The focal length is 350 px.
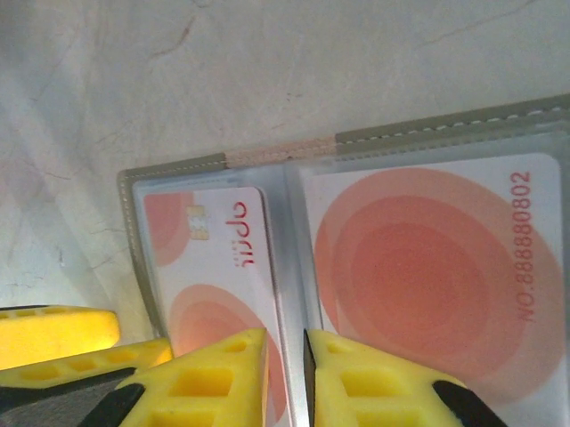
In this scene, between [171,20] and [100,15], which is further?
[100,15]

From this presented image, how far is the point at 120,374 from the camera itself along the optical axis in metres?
0.108

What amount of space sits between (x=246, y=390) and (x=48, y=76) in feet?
0.642

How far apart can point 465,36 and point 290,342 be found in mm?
92

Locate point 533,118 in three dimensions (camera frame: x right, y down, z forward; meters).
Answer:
(0.051, -0.020, 0.070)

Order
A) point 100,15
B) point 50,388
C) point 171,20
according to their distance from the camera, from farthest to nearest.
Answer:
point 100,15
point 171,20
point 50,388

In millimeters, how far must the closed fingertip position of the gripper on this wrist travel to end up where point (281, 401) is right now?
29

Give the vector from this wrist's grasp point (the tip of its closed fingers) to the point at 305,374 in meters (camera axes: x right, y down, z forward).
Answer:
(0.006, 0.012, 0.010)

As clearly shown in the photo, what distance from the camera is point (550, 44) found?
0.067m

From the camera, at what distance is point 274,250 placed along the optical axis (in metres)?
0.107

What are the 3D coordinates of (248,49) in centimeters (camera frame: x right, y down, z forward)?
(-1.0, -5.1, 10.7)

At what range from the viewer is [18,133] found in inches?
8.45

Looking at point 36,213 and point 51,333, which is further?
point 36,213

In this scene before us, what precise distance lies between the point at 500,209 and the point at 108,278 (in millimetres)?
176

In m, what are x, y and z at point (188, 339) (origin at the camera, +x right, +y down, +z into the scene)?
(-0.035, 0.047, 0.132)

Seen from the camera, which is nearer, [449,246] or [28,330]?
[449,246]

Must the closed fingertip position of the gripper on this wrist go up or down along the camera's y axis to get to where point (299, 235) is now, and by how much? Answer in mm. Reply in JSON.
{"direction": "up", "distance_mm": 29}

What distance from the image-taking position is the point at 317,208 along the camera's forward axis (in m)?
0.099

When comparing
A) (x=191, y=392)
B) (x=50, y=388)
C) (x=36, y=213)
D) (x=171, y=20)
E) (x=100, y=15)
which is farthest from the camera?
(x=36, y=213)

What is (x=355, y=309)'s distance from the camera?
9.7cm

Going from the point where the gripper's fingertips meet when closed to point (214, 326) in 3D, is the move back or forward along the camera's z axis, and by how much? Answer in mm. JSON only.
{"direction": "forward", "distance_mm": 30}

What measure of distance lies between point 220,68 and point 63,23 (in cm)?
10.6

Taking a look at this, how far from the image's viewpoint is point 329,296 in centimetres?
10.2

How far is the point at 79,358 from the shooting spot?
116mm

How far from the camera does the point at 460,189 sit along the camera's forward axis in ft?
0.256

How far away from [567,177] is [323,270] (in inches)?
2.36
